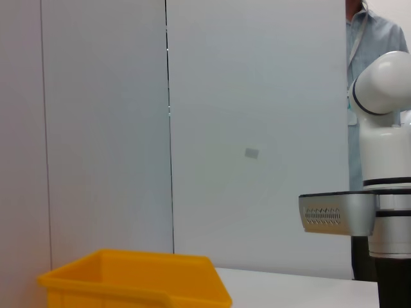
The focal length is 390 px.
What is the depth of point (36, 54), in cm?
54.8
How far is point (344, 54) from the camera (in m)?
0.82
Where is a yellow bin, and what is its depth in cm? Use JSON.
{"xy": [135, 278], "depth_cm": 59.3}
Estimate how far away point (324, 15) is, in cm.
82.4
